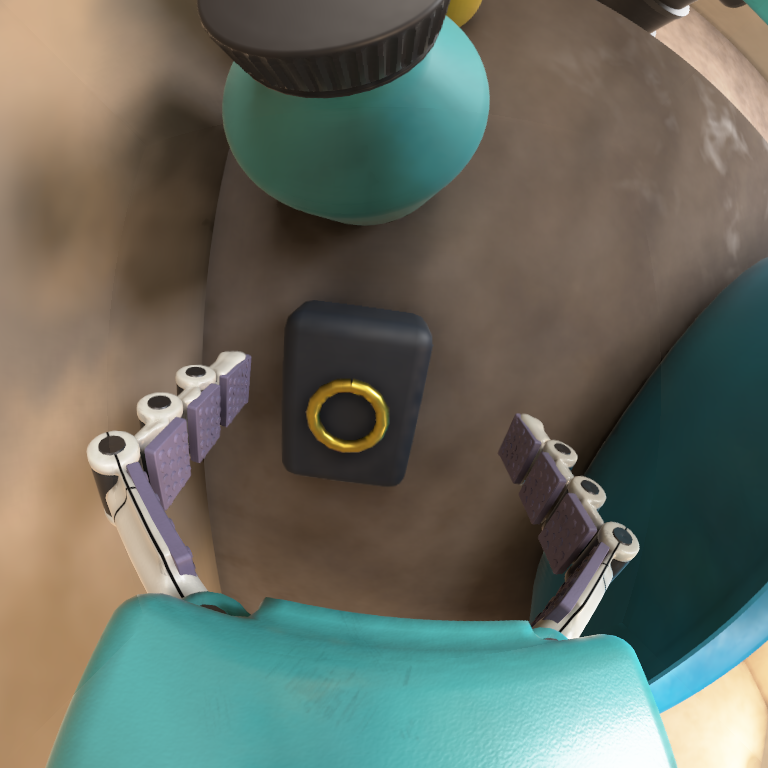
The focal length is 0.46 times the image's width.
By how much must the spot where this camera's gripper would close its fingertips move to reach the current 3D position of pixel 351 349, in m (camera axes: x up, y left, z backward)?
(0.026, 0.015, -0.016)

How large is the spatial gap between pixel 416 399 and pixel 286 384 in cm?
6.7

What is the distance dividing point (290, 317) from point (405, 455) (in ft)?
0.315

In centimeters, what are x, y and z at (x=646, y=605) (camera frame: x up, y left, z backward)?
(-10.0, -11.9, -10.6)

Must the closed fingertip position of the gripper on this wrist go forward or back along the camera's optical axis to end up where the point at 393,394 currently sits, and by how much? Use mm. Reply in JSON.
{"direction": "forward", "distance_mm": 25}

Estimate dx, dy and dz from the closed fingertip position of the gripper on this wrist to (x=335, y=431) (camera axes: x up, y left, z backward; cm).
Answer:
(-1.5, 2.5, -3.4)

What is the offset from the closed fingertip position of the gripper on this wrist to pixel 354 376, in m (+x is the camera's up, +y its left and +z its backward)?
(0.014, 0.014, -0.021)

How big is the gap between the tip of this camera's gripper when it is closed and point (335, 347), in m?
0.038

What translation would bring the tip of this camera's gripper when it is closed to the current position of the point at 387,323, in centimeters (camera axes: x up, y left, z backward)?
(3.9, -0.2, -1.7)

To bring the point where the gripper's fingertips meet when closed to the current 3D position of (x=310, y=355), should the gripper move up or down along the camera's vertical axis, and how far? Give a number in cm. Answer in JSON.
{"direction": "up", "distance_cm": 2.4}

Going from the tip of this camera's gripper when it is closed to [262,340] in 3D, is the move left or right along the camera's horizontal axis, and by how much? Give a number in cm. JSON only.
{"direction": "left", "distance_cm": 7.4}

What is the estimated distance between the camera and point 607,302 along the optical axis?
195 millimetres

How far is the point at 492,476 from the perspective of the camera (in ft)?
0.820

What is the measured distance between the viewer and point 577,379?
21.8 centimetres

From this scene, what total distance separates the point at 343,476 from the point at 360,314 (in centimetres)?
9.1

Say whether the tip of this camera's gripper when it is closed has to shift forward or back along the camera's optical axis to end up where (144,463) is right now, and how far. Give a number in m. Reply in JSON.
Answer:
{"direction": "back", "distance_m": 0.068}

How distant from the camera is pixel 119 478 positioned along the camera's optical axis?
6.5 centimetres

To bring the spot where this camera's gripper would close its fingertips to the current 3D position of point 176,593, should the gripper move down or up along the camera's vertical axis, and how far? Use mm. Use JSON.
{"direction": "down", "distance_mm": 29}

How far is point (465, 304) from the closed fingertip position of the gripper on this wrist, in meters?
0.089

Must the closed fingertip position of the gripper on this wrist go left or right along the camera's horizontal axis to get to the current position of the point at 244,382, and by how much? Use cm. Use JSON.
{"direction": "left", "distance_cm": 5.6}
